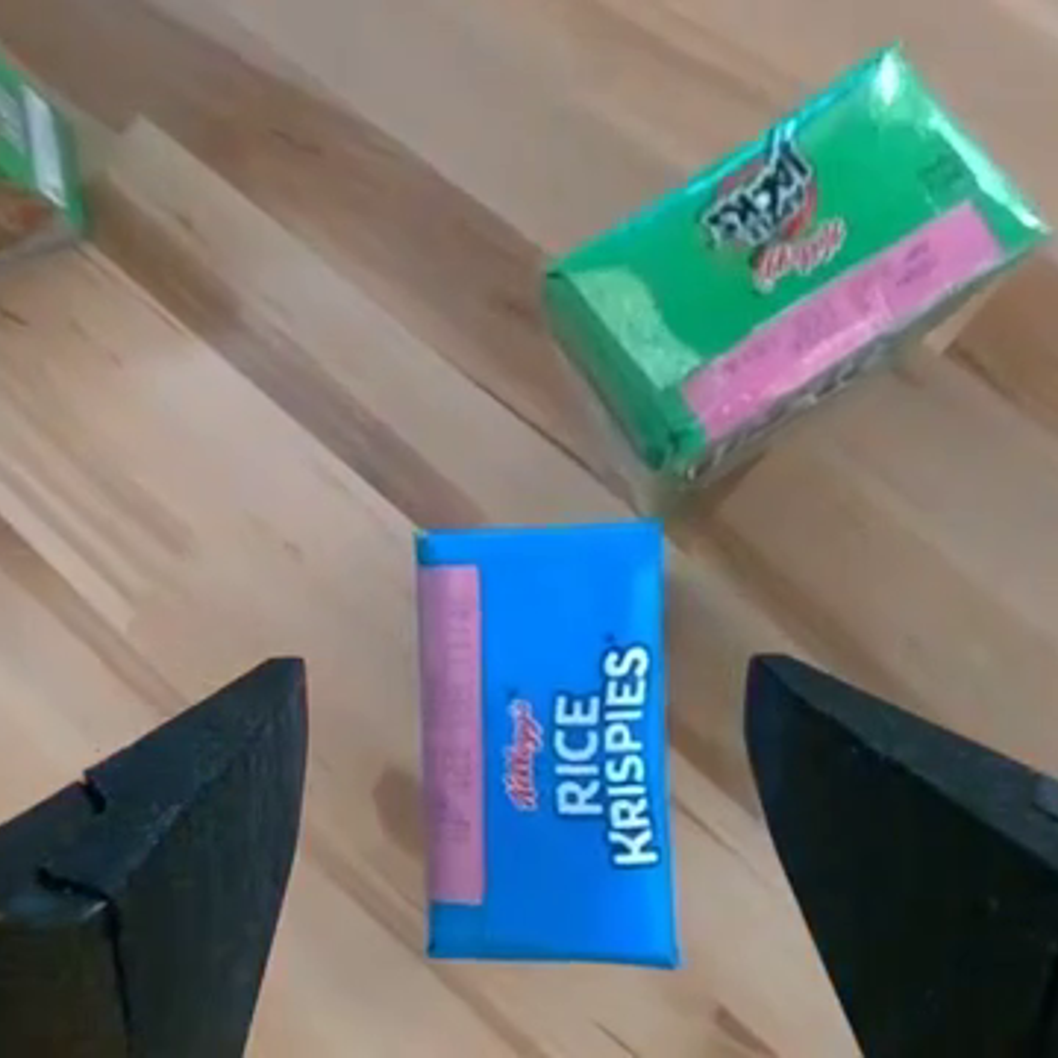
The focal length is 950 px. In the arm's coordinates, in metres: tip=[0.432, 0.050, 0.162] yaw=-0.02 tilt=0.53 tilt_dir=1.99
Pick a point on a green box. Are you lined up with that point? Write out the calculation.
Green box: pixel (783, 265)
Going straight down, the gripper lands at: (577, 678)
Error right in the image ≈ 0.033 m
Error up in the image ≈ 0.065 m
Image right, in the arm's axes = (cos(yaw), sin(yaw)) = (cos(-0.02), sin(-0.02)) = (1.000, -0.020)
Image up, in the arm's axes = (-sin(yaw), cos(yaw)) = (0.020, 1.000)
Move = error right × image right + error up × image up = 0.033 × (1.000, -0.020) + 0.065 × (0.020, 1.000) = (0.034, 0.064) m
Goal = tip + move = (0.432, 0.050) + (0.034, 0.064) = (0.466, 0.114) m
Distance to move = √(0.034² + 0.064²) = 0.072 m
Lined up (within 0.02 m)? 0.072 ≥ 0.02, so no
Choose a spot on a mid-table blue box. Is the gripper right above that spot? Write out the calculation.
Mid-table blue box: pixel (548, 736)
Going straight down, the gripper lands at: (577, 678)
Error right in the image ≈ -0.005 m
Error up in the image ≈ -0.009 m
Image right, in the arm's axes = (cos(yaw), sin(yaw)) = (cos(-0.02), sin(-0.02)) = (1.000, -0.020)
Image up, in the arm's axes = (-sin(yaw), cos(yaw)) = (0.020, 1.000)
Move = error right × image right + error up × image up = -0.005 × (1.000, -0.020) + (-0.009) × (0.020, 1.000) = (-0.005, -0.009) m
Goal = tip + move = (0.432, 0.050) + (-0.005, -0.009) = (0.427, 0.041) m
Distance to move = √((-0.005)² + (-0.009)²) = 0.010 m
Lined up (within 0.02 m)? 0.010 < 0.02, so yes
